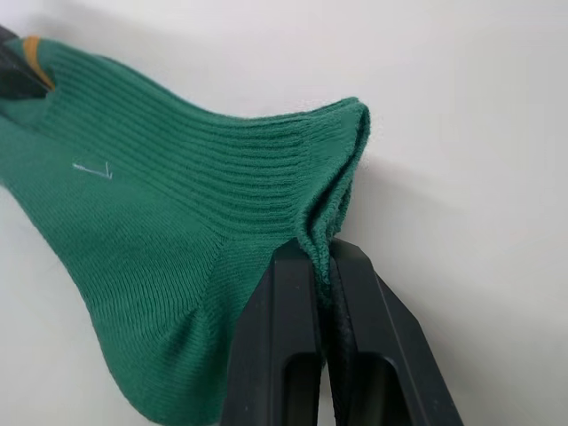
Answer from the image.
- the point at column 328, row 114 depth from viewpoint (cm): 10.7
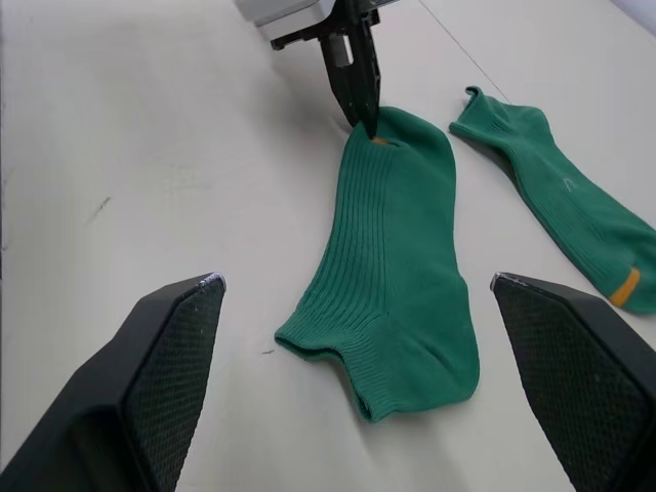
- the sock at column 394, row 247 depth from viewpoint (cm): 24.0
